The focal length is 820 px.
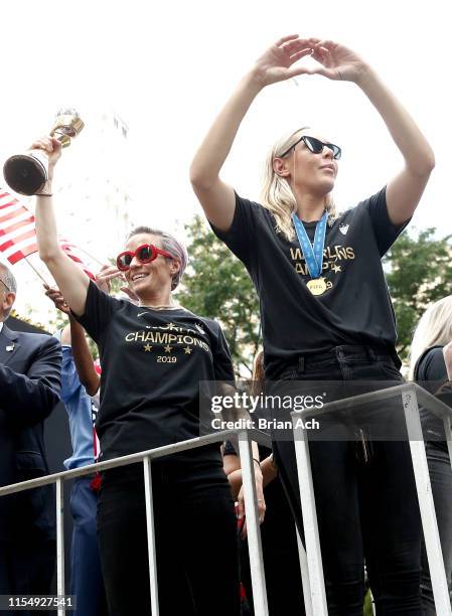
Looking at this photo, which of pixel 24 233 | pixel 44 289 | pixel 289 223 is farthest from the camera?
pixel 24 233

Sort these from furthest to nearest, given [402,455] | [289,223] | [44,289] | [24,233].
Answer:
1. [24,233]
2. [44,289]
3. [289,223]
4. [402,455]

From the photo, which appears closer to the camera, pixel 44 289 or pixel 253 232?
pixel 253 232

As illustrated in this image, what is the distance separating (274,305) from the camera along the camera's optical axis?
263 centimetres

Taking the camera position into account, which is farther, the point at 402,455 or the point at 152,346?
the point at 152,346

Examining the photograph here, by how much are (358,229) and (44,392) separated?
1617 mm

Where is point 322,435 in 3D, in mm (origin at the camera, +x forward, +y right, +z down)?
(2377, 281, 371)

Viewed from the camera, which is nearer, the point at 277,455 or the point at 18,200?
the point at 277,455

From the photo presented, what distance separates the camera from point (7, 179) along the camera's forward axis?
3107 millimetres

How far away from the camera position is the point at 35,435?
12.0ft

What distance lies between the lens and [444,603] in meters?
2.12

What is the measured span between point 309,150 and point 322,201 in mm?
194

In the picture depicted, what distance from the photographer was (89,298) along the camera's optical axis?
126 inches

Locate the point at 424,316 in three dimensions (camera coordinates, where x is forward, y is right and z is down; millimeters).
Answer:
(3867, 939, 41)

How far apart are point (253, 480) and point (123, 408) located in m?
0.64

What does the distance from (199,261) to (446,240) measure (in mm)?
5760

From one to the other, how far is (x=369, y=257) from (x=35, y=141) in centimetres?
144

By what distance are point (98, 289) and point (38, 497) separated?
0.96 metres

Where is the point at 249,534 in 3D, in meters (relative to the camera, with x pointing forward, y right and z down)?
(2.51, 0.07, 0.70)

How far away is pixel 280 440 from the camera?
249cm

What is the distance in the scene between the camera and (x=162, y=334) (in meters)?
3.18

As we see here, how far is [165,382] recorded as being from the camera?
3.04 m

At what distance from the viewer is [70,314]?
133 inches
